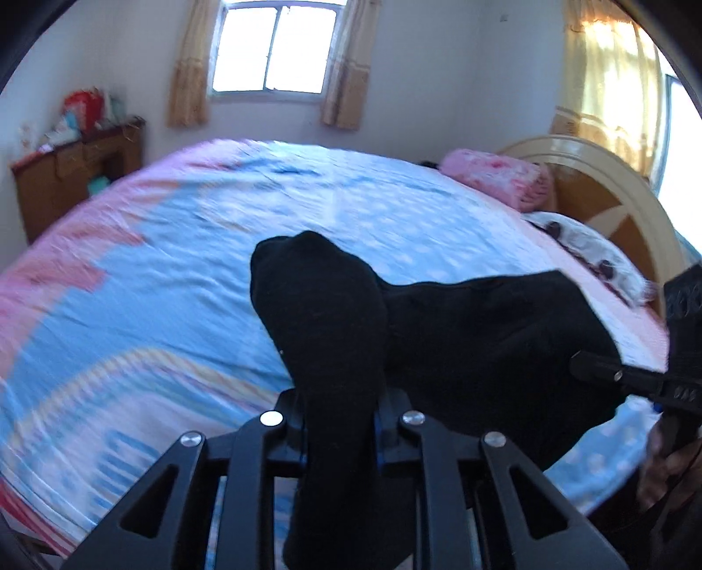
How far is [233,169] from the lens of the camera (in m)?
0.685

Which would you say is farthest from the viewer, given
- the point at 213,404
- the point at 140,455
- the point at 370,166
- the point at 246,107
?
the point at 246,107

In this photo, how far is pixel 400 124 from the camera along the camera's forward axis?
6.333 ft

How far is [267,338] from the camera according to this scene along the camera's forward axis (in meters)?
0.239

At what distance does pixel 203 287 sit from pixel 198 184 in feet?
1.251

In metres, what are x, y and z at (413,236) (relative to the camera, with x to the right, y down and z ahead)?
(0.132, -0.118, 0.481)

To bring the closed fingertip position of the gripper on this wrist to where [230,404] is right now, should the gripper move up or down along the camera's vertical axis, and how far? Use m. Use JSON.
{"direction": "down", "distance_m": 0.044}

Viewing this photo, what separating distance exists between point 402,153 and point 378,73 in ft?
2.545

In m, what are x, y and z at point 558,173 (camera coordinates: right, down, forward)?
(1.202, -0.706, 1.013)

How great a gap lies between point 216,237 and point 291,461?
14.62 inches

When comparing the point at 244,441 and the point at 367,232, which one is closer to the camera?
the point at 244,441

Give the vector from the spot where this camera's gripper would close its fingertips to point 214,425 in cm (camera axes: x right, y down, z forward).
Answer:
(-9.1, 5.4, 3.0)

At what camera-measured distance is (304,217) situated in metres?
0.463

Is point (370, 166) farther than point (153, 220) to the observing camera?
Yes

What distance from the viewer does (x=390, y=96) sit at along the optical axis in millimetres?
1765

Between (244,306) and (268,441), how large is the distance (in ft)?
0.701

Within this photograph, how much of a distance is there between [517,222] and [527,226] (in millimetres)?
52

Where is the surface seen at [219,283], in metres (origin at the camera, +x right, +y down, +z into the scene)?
(-0.142, -0.018, 0.284)

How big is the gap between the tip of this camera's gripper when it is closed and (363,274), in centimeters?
5.1

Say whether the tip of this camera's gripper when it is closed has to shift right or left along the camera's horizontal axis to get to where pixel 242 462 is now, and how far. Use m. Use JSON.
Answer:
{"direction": "left", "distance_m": 0.026}

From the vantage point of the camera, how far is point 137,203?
389mm

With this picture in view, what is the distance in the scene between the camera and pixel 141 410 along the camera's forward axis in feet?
0.474

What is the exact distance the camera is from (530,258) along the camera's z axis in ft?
1.829

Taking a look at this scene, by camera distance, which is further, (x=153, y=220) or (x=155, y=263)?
(x=153, y=220)

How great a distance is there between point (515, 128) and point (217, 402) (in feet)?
7.010

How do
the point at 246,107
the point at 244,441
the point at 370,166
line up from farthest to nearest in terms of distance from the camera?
the point at 246,107, the point at 370,166, the point at 244,441

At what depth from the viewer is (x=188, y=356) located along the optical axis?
0.198m
